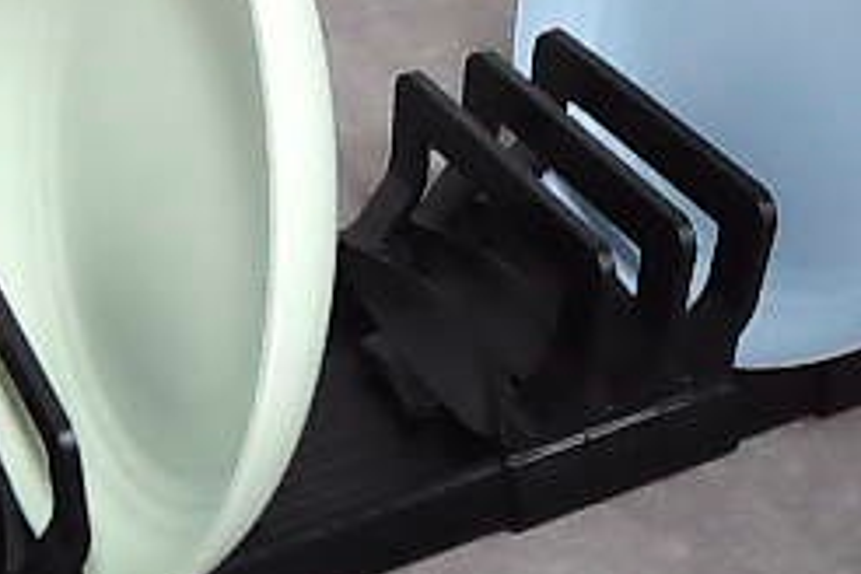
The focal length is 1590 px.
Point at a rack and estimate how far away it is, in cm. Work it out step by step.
Location: (498, 386)
Endpoints: (482, 53), (627, 488)
Span in the image = √((627 - 482)² + (488 - 53)²) = 459 px
Actual span ≈ 13.0 cm
Distance = focal length × actual span / span in the image = 1590 × 13.0 / 459 = 45.0 cm
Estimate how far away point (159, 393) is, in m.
0.391
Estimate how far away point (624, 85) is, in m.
0.435
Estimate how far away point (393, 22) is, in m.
0.624
